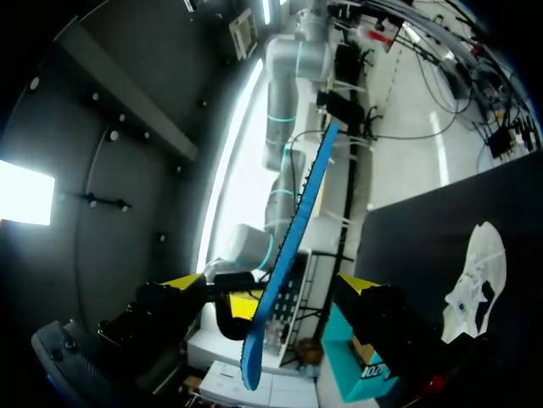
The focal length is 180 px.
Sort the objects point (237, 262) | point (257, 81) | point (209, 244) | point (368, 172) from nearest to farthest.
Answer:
point (237, 262) → point (368, 172) → point (209, 244) → point (257, 81)

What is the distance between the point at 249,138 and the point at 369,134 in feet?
7.388

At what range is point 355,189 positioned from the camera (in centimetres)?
306.6

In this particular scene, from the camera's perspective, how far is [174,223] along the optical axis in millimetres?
3012

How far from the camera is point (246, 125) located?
3404mm

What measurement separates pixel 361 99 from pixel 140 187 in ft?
14.371

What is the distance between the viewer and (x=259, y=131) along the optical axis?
338.0 centimetres

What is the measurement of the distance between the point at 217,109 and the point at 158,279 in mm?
3613

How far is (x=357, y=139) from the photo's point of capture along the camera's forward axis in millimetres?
2799

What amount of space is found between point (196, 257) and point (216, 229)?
0.671 meters

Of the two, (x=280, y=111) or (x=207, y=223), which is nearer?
(x=280, y=111)

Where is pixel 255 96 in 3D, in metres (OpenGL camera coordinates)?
(-0.359, 2.531, -3.478)

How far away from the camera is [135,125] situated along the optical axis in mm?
1481

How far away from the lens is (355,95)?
325.3 centimetres

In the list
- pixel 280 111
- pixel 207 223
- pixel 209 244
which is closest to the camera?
pixel 280 111

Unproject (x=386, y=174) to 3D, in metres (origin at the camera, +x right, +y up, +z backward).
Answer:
(1.501, 0.444, -1.971)

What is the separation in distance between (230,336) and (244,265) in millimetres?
155

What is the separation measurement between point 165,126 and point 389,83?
3.248m

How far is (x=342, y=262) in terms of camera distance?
118.53 inches

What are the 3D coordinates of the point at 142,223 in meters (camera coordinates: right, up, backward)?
(-1.994, -0.222, -2.231)

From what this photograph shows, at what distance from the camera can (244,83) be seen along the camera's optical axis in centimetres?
329.5

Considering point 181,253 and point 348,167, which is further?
point 348,167

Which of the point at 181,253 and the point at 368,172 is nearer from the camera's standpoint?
the point at 368,172
